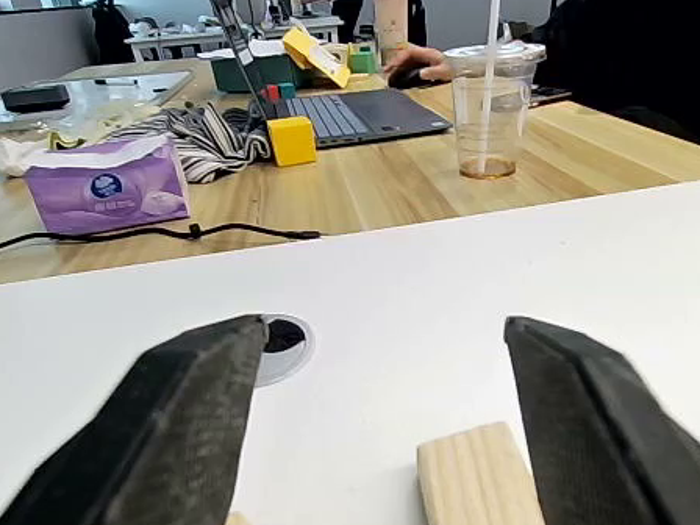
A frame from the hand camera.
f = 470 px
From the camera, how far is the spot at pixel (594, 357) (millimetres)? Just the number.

69

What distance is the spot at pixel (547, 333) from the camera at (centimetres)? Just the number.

8.1

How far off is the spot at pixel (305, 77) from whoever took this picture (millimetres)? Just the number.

937

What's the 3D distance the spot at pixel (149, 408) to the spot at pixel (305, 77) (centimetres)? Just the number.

95.5

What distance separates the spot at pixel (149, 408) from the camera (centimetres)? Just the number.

6.2

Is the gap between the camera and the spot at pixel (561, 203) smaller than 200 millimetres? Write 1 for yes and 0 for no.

0

